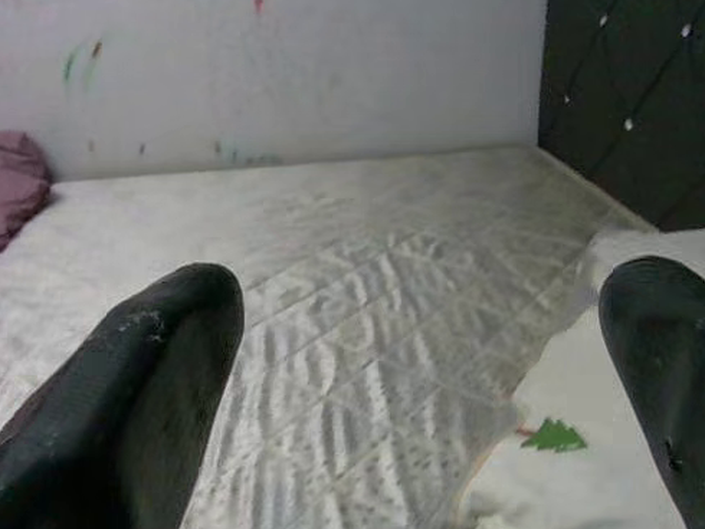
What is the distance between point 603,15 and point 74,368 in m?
1.283

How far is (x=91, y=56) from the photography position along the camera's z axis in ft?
4.416

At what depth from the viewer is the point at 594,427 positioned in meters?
0.447

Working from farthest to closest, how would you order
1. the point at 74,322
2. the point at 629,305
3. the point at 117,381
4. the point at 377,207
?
the point at 377,207, the point at 74,322, the point at 629,305, the point at 117,381

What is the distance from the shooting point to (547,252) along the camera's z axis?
0.991 metres

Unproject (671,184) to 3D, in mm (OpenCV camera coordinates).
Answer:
(548, -138, 977)

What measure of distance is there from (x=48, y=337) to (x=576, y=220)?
2.967 ft

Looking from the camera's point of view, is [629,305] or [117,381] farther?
[629,305]

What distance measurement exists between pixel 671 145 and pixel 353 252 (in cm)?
57.3

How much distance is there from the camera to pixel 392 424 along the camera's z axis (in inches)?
25.91

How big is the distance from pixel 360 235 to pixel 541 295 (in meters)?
0.358

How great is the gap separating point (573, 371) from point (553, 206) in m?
0.709

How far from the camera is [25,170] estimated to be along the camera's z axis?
1314mm

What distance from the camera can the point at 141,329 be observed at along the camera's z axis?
7.4cm

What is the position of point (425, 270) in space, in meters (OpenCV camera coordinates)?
(0.120, 0.010, 0.958)

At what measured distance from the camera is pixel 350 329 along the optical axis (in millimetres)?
824

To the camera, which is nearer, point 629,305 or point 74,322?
point 629,305

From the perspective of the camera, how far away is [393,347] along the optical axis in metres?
0.782

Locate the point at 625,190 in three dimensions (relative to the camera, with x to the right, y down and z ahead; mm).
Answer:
(533, -145, 1115)

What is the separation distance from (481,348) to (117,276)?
23.91 inches

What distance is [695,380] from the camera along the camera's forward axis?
0.073 m

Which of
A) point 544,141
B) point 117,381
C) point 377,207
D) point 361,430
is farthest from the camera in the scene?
point 544,141

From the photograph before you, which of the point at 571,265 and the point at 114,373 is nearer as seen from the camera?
the point at 114,373
